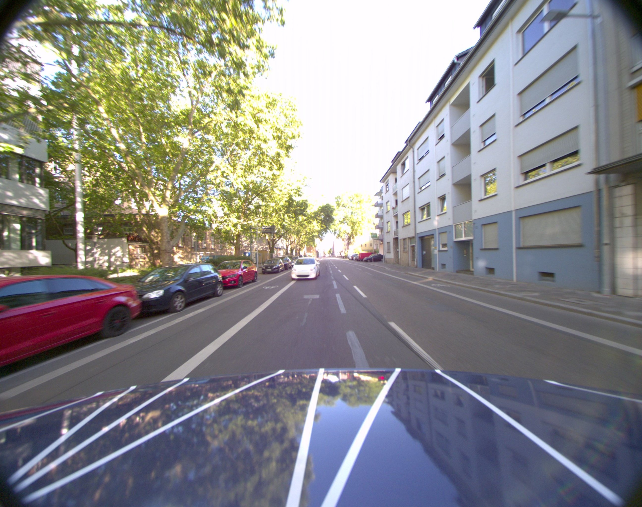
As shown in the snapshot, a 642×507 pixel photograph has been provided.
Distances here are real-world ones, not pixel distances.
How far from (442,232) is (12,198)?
99.9 ft

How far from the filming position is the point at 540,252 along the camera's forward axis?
30.2 ft

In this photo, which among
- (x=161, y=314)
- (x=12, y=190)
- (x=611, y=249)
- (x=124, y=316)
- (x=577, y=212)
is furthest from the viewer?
(x=12, y=190)

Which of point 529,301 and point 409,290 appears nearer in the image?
point 529,301

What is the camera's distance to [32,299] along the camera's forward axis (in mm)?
3608

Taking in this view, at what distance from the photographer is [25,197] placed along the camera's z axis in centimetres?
1608

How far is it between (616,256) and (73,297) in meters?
13.7

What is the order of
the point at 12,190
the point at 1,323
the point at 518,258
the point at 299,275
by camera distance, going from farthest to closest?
the point at 12,190, the point at 299,275, the point at 518,258, the point at 1,323

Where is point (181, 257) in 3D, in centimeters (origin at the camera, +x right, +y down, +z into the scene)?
(-2334, 20, 3734)

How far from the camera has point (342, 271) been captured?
72.7 ft

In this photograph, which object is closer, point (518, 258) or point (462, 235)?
point (518, 258)

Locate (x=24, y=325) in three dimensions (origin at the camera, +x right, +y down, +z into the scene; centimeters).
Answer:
(-443, 104, 335)

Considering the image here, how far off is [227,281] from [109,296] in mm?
6506

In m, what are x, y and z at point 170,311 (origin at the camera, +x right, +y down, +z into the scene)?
(-4.41, 1.62, 6.54)

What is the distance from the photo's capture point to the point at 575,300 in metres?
7.16

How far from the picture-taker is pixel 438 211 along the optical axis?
17.6m

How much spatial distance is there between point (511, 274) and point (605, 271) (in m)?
3.92

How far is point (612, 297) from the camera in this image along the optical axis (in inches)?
271

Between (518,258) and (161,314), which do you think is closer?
(161,314)

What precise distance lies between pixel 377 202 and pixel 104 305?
54.4 m

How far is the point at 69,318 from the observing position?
12.9 ft

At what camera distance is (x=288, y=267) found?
26065mm

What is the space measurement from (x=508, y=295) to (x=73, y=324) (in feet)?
39.9
